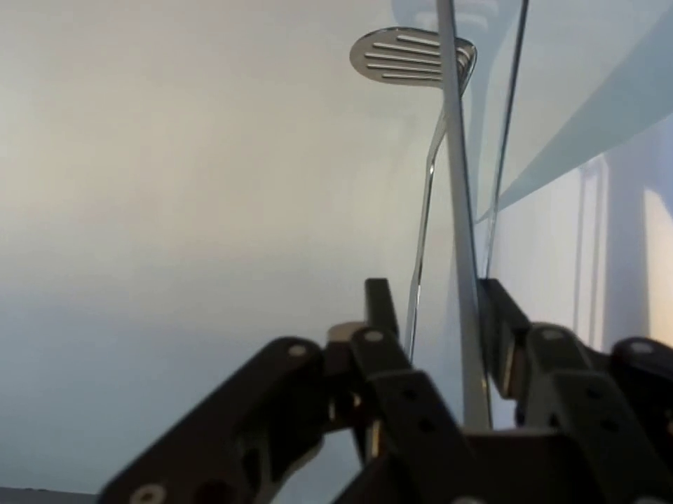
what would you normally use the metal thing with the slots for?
lifting or turning food while cooking
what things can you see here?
a slotted metal utensil, long thin metal bars, a black gripper and a pale surface.
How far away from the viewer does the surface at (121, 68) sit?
47.9 centimetres
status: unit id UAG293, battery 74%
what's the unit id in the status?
UAG293
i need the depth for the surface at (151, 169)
47.3 centimetres
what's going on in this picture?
a black robot gripper is reaching over a pale surface, with a shiny slotted metal utensil and a long thin metal bar in front of it.
